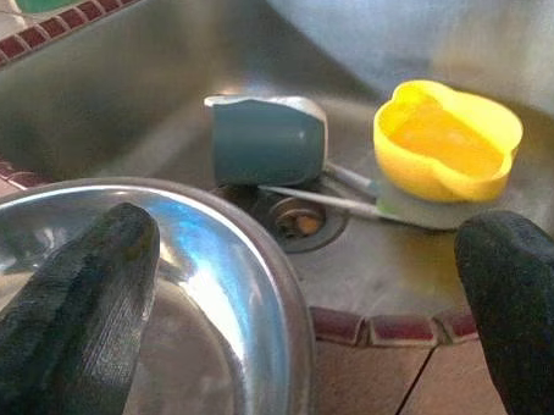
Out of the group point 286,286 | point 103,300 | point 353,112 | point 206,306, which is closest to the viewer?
point 103,300

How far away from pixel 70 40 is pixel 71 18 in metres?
0.02

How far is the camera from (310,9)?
1.537 feet

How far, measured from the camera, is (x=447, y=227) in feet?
1.24

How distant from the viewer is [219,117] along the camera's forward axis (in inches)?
15.90

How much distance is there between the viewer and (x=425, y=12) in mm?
399

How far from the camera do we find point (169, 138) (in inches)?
20.25

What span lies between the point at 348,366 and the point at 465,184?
9.18 inches

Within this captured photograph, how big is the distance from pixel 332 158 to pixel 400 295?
160 millimetres

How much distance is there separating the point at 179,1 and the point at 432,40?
24.9cm

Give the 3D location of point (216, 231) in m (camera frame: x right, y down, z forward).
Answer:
(-0.018, 0.007, 0.149)

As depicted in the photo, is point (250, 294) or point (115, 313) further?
point (250, 294)

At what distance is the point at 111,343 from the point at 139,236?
0.072ft

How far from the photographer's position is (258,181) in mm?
434

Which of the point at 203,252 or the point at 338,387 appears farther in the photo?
the point at 203,252

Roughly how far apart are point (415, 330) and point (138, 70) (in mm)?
417

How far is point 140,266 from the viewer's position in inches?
3.51

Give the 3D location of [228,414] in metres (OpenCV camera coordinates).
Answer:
(-0.013, 0.054, 0.128)

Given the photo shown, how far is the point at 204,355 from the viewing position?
0.14 meters

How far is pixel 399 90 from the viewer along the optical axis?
42.2 centimetres

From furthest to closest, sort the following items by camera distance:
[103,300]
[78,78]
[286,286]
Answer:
[78,78] → [286,286] → [103,300]

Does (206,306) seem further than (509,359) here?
Yes

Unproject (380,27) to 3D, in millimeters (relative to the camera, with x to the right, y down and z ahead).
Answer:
(92, -161, 435)
